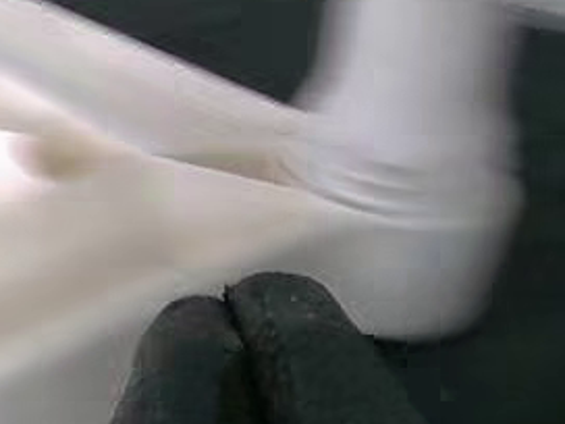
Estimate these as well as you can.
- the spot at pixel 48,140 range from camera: 9.6 inches
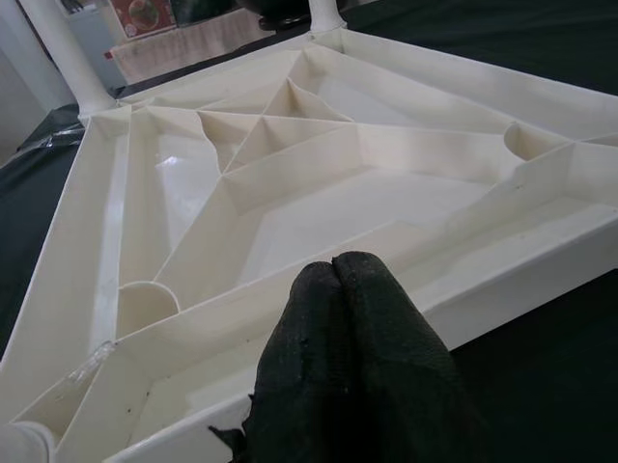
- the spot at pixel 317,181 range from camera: 9.4 inches
